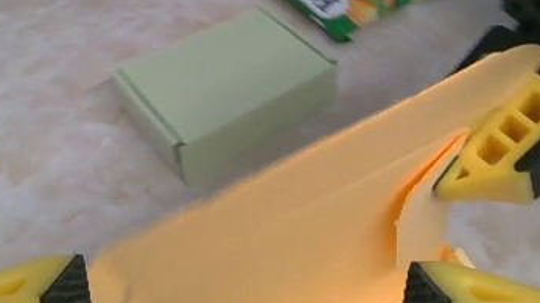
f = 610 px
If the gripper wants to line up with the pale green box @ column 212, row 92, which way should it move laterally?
left

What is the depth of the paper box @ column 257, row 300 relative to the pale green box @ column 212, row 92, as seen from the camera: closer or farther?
closer

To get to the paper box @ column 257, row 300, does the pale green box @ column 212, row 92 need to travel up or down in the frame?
down

